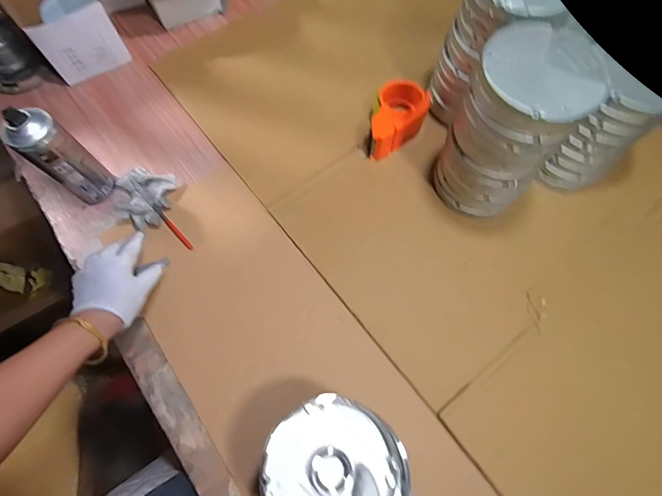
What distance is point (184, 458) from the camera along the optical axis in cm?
46.9

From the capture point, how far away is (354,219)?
0.585 meters

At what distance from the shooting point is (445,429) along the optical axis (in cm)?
46.8

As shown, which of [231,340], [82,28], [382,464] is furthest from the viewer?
[82,28]

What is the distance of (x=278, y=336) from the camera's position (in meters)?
0.531

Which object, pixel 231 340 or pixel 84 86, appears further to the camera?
pixel 84 86

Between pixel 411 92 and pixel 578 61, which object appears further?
pixel 411 92

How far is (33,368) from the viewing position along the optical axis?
1.169 ft

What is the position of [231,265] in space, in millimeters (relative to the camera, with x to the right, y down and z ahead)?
(-156, 28, 562)

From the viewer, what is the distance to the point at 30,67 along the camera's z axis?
2.153 feet

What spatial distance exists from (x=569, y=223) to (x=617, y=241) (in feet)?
0.243

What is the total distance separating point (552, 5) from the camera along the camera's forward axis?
1.409ft

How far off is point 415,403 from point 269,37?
707mm

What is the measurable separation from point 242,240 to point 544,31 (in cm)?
48.0

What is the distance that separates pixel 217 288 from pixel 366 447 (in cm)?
30.9

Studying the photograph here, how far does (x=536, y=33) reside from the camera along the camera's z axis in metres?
0.409

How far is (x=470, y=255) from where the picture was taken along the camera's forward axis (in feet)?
1.842

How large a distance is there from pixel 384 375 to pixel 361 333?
6.5 cm

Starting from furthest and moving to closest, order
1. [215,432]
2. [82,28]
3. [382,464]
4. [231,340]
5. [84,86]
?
[84,86]
[82,28]
[231,340]
[215,432]
[382,464]

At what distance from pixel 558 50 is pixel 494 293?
31.8 cm

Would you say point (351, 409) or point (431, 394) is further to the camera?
point (431, 394)

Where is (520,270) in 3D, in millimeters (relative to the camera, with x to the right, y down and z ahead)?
(291, 35, 548)

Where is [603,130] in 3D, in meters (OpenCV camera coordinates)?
(0.371, -0.160, 0.487)
